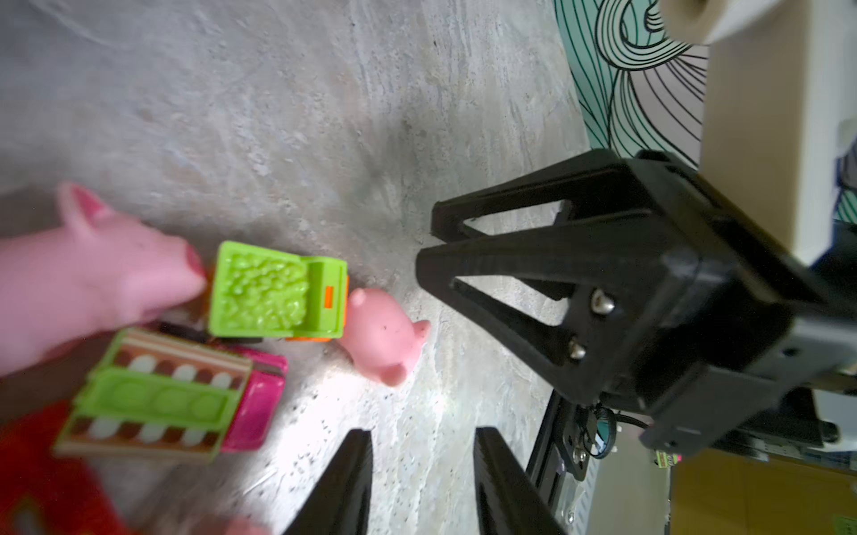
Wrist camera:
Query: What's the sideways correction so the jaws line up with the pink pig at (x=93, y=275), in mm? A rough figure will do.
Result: 72 mm left
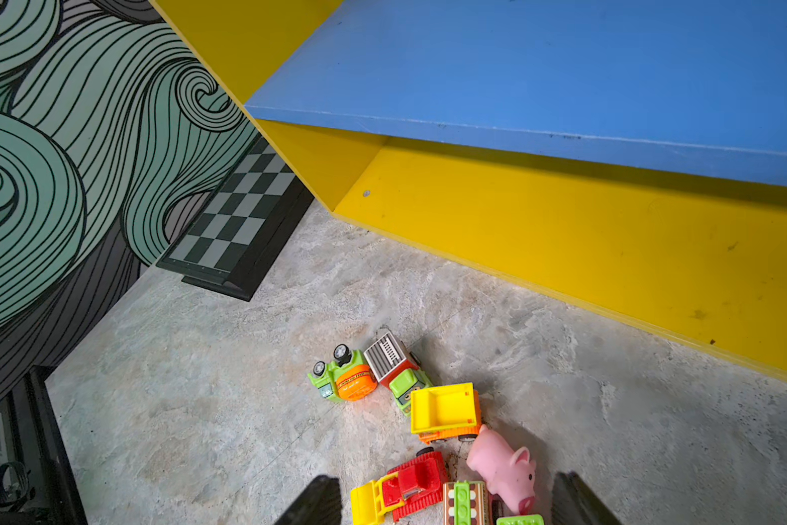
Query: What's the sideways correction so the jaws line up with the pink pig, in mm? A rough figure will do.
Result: 37 mm right
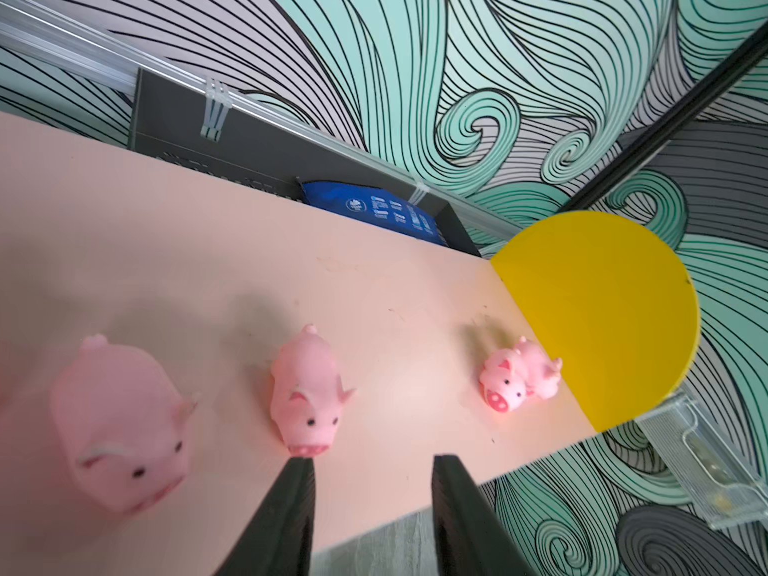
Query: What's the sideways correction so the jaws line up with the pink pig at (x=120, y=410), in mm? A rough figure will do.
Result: 71 mm left
